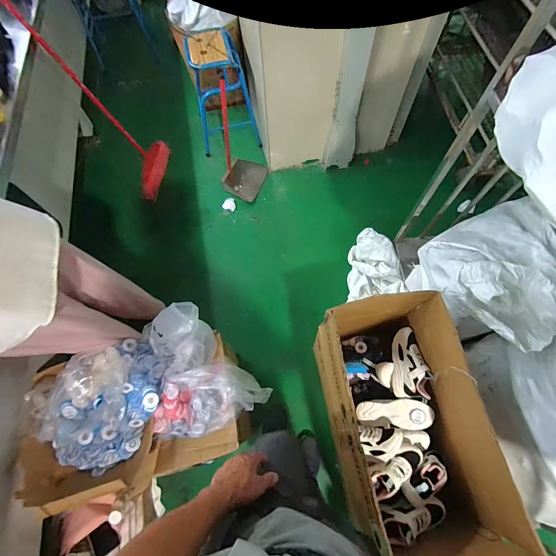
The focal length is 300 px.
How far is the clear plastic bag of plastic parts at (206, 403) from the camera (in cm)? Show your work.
Edges: (154, 432), (271, 388)
True size: about 40.9 cm
Apparent size = sqrt((271 - 154)^2 + (432 - 388)^2) = 125 px
Distance = focal length * true size / apparent size = 300 * 40.9 / 125 = 98.2 cm
